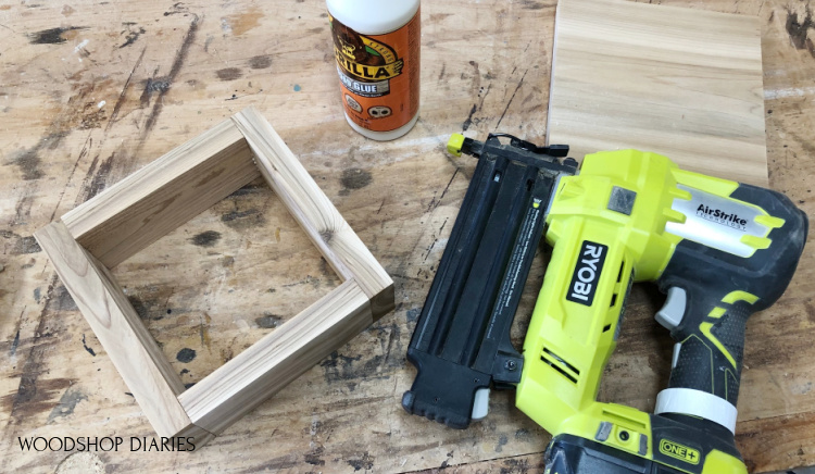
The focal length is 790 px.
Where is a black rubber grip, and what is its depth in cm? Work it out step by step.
Location: (711, 345)
Edges: (709, 393), (713, 295)
Size in the image = sqrt((713 - 709)^2 + (393 - 295)^2) = 98 px
Actual size ≈ 6.7 cm
Depth = focal length * actual size / size in the image = 790 * 6.7 / 98 = 54.0 cm
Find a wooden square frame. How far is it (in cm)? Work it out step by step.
Location: (172, 209)
Edges: (35, 235), (387, 310)
Size in the image = sqrt((387 - 35)^2 + (310 - 235)^2) = 360 px
Actual size ≈ 24.9 cm
Depth = focal length * actual size / size in the image = 790 * 24.9 / 360 = 54.6 cm
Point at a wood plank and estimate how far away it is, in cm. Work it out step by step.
Location: (117, 331)
Edges: (50, 224), (185, 431)
Size in the image = sqrt((185 - 50)^2 + (431 - 224)^2) = 247 px
Actual size ≈ 16.5 cm
Depth = focal length * actual size / size in the image = 790 * 16.5 / 247 = 52.8 cm
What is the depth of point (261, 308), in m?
0.59
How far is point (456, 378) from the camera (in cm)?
55.2
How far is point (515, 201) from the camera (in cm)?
59.1
